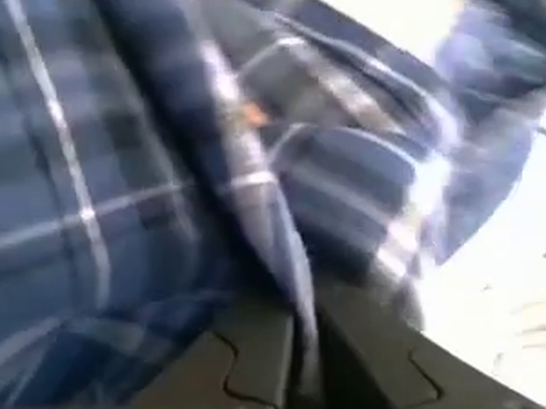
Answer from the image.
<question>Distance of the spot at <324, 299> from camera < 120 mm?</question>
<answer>Yes.</answer>
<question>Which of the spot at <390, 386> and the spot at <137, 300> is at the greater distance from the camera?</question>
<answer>The spot at <137, 300>.</answer>
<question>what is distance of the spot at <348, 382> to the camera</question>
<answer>70 mm.</answer>
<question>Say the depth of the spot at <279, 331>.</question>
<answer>75 mm.</answer>
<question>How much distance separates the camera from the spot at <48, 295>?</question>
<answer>103 mm.</answer>
